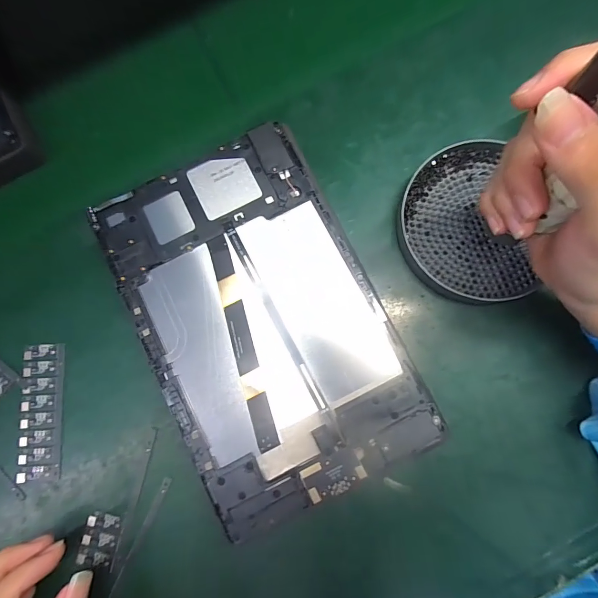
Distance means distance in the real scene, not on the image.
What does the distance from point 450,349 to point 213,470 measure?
0.182 metres

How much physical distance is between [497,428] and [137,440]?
0.252 m

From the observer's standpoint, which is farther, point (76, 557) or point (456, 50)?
point (456, 50)

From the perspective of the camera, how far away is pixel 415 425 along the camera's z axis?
0.233m

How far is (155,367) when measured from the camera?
9.74 inches

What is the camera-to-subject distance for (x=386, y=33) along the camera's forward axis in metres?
0.305

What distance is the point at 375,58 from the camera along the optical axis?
0.301m

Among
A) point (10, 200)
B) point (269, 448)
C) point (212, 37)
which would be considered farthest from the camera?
point (212, 37)

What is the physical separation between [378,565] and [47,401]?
0.850 ft

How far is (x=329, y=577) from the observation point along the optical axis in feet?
0.794

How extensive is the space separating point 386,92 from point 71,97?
265 millimetres

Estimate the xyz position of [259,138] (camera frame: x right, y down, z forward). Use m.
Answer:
(-0.028, -0.115, 0.267)

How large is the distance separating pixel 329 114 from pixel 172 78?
0.466ft

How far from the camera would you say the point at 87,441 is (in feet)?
0.887

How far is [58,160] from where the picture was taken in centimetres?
31.2

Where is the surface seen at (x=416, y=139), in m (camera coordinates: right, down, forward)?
(0.092, -0.125, 0.291)

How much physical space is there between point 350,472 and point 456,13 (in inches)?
14.32

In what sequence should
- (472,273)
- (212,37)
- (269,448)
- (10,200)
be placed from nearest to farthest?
(269,448)
(472,273)
(10,200)
(212,37)

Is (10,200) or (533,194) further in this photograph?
(10,200)

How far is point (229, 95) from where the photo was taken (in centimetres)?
31.4

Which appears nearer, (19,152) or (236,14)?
(19,152)

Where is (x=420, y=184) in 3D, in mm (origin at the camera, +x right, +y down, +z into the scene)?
(91, -85, 276)

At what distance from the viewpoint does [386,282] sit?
27.8 cm
